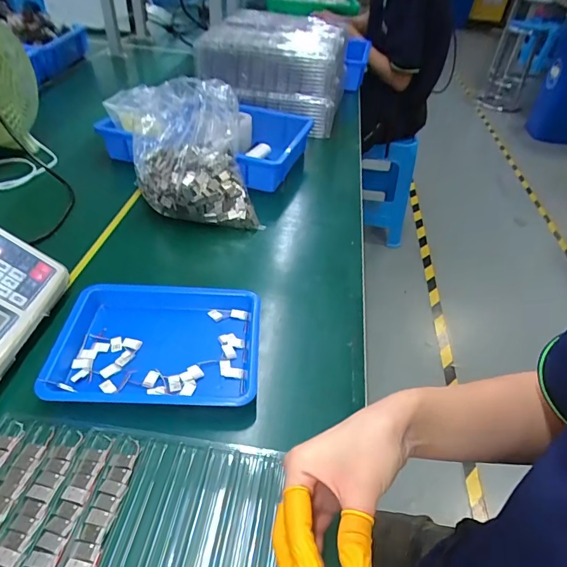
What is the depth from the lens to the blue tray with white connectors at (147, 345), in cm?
46.7
